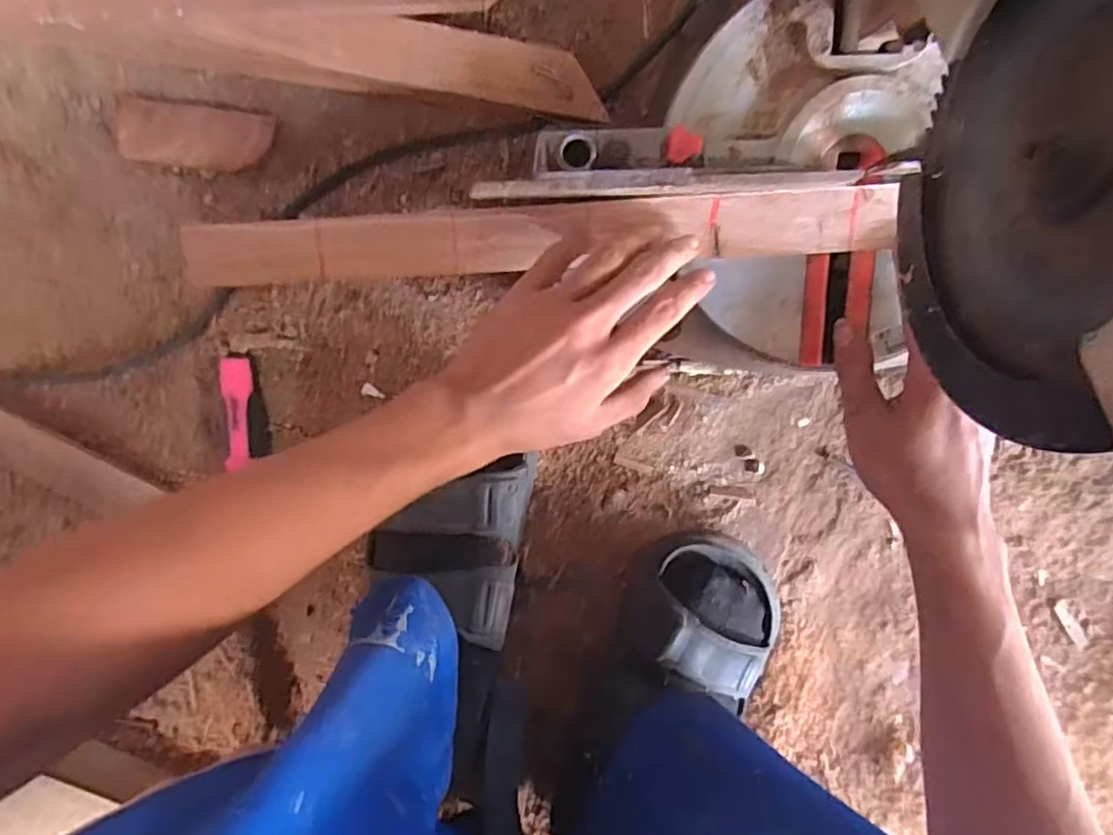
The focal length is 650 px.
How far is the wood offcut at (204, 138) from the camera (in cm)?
40.8
